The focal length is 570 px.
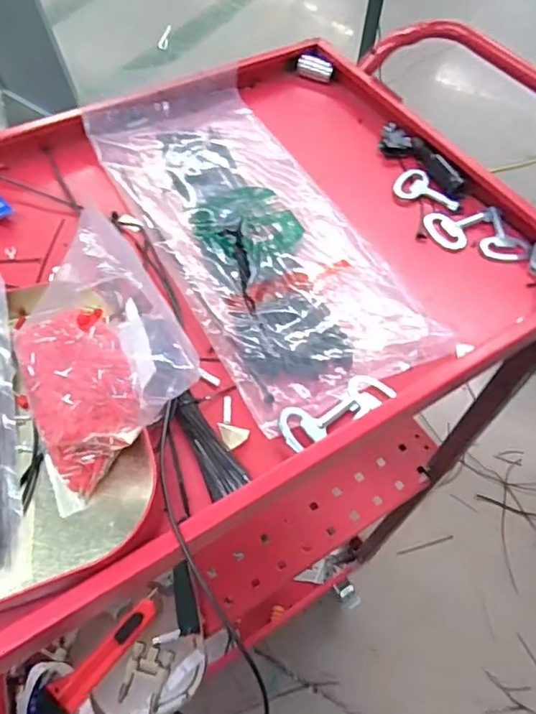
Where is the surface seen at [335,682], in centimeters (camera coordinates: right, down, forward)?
(13.7, 65.7, 114.9)

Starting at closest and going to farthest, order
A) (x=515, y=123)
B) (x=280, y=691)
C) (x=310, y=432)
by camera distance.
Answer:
(x=310, y=432) → (x=280, y=691) → (x=515, y=123)

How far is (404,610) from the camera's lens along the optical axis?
122.9cm

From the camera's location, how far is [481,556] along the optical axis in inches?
50.35

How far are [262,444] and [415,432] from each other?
17.71 inches

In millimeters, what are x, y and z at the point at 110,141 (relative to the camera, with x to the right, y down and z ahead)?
(-151, -206, 543)

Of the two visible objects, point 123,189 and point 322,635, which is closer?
point 123,189

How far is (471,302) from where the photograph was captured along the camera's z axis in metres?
0.469

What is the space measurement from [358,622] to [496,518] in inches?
15.68

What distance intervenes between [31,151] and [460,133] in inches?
81.30

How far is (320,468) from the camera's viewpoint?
738 mm

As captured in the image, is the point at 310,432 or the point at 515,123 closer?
the point at 310,432

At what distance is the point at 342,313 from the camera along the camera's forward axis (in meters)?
0.444

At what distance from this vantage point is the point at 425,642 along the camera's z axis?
3.946 ft

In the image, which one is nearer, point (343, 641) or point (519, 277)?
point (519, 277)

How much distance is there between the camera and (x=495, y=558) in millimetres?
1271

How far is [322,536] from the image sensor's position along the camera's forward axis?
2.332 feet

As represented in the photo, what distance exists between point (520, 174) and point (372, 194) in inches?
72.43

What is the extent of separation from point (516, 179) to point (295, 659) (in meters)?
1.821

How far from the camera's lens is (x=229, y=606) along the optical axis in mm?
654

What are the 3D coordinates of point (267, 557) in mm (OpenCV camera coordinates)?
(0, 242, 687)

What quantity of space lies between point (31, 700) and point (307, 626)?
73.0 centimetres

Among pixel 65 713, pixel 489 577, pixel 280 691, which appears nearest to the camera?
pixel 65 713
